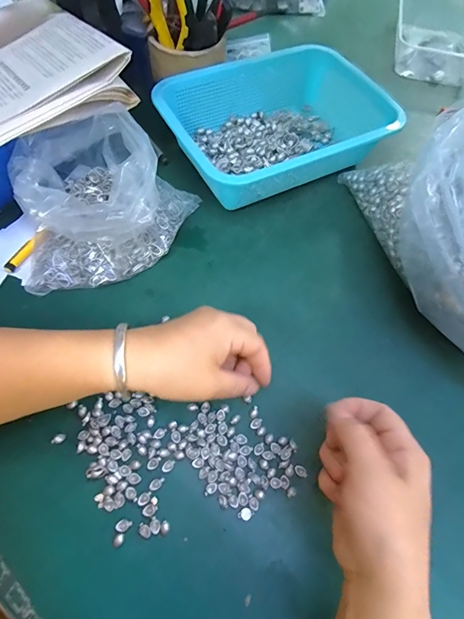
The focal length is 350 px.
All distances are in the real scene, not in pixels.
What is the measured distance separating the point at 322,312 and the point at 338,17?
0.65 metres

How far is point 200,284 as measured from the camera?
37.0cm

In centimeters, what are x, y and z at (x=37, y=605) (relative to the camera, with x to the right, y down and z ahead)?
(-13.3, 20.2, 24.1)

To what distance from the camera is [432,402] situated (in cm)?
33.9

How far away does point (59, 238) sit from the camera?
0.37 meters

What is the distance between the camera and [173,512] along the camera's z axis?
0.27 metres

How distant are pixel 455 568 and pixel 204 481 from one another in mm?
208

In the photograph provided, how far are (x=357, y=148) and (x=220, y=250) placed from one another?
19.8cm

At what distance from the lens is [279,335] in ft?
1.15

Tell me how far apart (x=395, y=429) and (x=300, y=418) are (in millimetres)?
91

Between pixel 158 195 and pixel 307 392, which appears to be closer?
pixel 307 392

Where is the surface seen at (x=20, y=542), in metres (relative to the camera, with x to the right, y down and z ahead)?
(-0.154, 0.170, 0.256)

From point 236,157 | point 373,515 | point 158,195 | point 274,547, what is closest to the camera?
point 373,515

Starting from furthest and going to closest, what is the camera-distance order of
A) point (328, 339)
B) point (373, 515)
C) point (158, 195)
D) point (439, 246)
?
1. point (158, 195)
2. point (328, 339)
3. point (439, 246)
4. point (373, 515)

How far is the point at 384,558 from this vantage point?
188 millimetres

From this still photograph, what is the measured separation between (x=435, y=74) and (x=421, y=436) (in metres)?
0.59

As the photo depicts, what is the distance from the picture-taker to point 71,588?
0.25m

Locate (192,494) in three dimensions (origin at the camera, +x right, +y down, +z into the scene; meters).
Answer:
(-0.031, 0.146, 0.277)

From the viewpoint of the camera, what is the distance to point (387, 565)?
0.19 metres

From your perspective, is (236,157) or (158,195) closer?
(158,195)

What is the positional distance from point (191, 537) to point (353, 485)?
135 millimetres

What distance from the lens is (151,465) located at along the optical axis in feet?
0.93

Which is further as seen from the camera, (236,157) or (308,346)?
(236,157)
